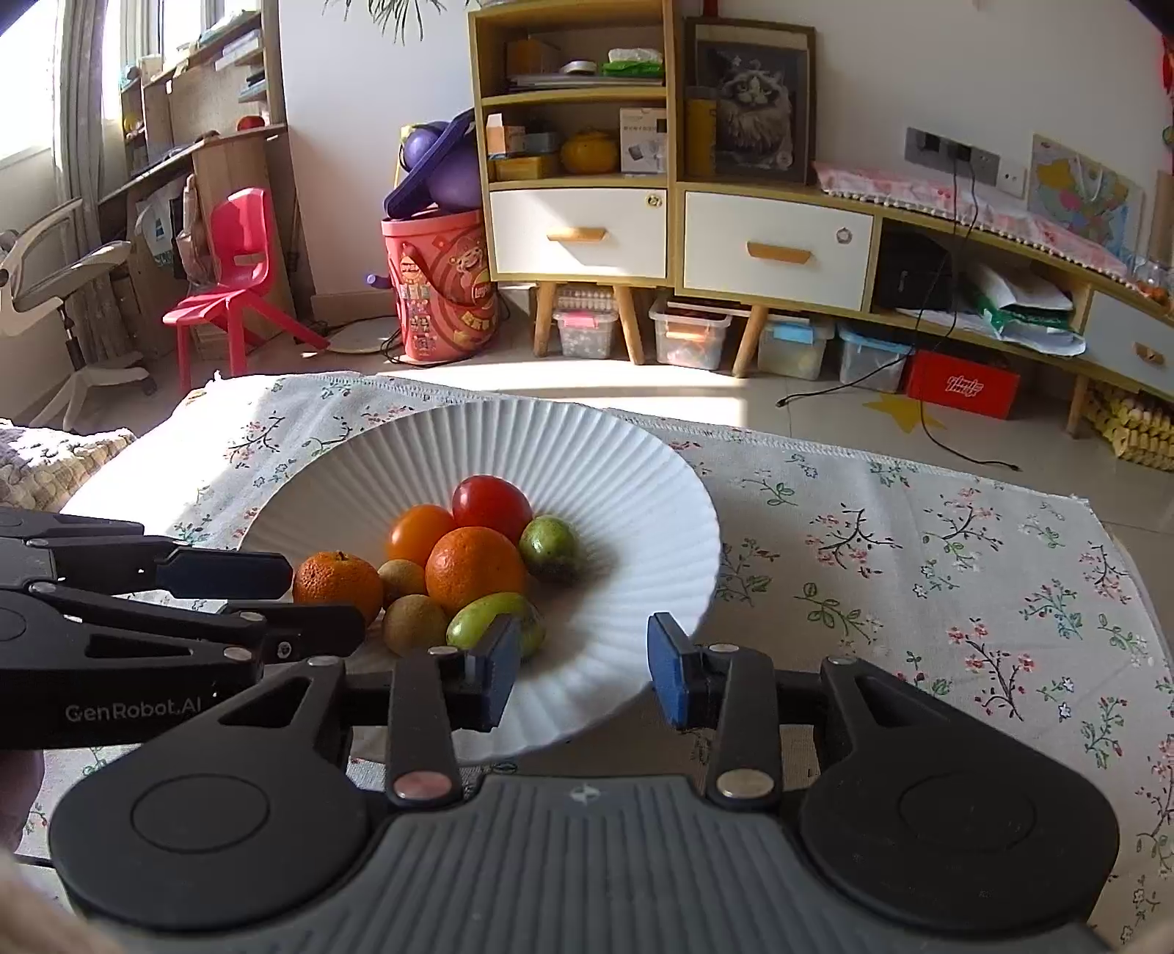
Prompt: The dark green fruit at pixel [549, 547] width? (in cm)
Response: It's about 2.7 cm across.

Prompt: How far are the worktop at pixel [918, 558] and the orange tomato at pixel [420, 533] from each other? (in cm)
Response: Roughly 24.9 cm in a straight line.

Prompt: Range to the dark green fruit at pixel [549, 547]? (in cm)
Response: That's 21.5 cm.

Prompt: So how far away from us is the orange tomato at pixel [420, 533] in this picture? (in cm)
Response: Its depth is about 22.9 cm.

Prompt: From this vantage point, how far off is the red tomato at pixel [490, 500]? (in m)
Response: I'd say 0.232 m.

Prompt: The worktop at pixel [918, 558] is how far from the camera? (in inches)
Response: The depth is 9.8 in.

